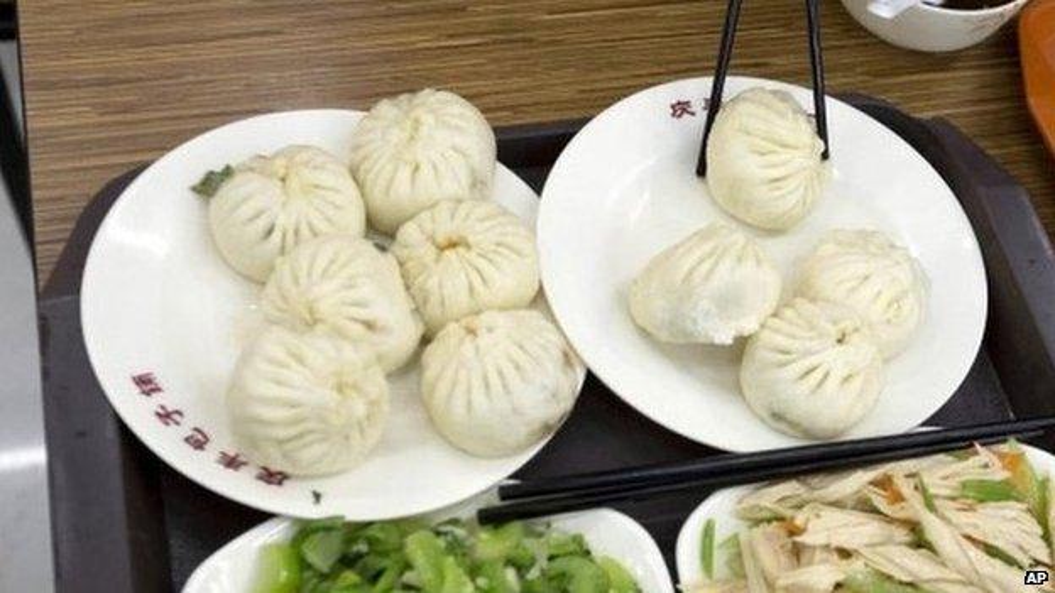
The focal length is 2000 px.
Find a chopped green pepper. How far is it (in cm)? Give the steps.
Pixel: (989, 490)
Edges: (961, 489), (1020, 494)
Span in pixels = √((1020 − 961)² + (494 − 489)²) = 59 px
True span ≈ 2.5 cm
Depth = focal length × true span / span in pixels = 2000 × 2.5 / 59 = 84.7 cm
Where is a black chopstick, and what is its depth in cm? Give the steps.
Pixel: (710, 485)
Edges: (477, 516), (1040, 435)
Span in pixels = √((1040 − 477)² + (516 − 435)²) = 569 px
True span ≈ 23.8 cm
Depth = focal length × true span / span in pixels = 2000 × 23.8 / 569 = 83.7 cm
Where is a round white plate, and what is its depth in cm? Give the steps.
Pixel: (210, 323)
Edges: (115, 205), (406, 512)
Span in pixels = √((406 − 115)² + (512 − 205)²) = 423 px
True span ≈ 18.4 cm
Depth = focal length × true span / span in pixels = 2000 × 18.4 / 423 = 87.0 cm
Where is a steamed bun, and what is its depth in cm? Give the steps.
Pixel: (499, 380)
Edges: (425, 404), (575, 357)
Span in pixels = √((575 − 425)² + (404 − 357)²) = 157 px
True span ≈ 6.6 cm
Depth = focal length × true span / span in pixels = 2000 × 6.6 / 157 = 84.1 cm
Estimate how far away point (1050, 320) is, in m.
0.93
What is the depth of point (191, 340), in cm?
87.5
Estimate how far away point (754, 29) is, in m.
1.08
